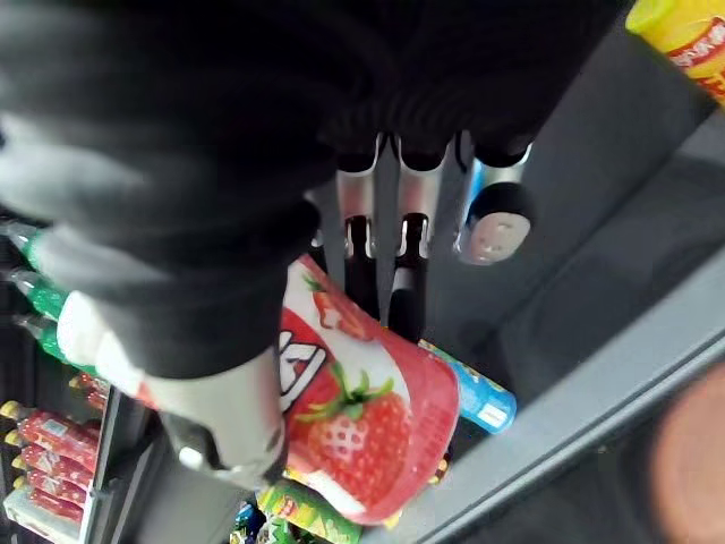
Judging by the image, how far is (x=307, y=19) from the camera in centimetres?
4.3

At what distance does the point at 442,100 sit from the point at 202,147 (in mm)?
46

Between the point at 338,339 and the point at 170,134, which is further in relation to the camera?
the point at 338,339

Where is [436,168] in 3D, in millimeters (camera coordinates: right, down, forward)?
(29, -41, 121)

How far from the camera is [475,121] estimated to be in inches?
2.94

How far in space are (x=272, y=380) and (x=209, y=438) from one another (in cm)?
1.8

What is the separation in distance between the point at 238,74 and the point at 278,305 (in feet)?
0.13

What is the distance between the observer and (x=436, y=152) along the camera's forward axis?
10.5cm

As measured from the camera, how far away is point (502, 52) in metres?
0.06

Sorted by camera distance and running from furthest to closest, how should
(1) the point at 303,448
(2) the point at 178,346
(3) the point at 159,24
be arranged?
1. (1) the point at 303,448
2. (2) the point at 178,346
3. (3) the point at 159,24

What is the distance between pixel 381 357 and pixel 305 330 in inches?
0.98

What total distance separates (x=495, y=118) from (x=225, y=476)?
10.0 cm

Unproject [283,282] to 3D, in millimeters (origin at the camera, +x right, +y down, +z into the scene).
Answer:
(-14, 0, 67)

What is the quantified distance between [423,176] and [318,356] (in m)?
0.07

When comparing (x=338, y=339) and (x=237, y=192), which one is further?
(x=338, y=339)

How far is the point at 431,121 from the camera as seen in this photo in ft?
0.24

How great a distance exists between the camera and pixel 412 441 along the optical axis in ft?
0.33

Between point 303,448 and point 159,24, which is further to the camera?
point 303,448

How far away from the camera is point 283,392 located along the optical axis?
90mm

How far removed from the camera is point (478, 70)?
6.1 centimetres

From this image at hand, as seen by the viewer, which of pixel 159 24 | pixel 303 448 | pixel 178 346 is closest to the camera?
pixel 159 24

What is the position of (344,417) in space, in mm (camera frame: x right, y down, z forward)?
(-3, 37, 94)

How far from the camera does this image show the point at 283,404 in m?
0.09
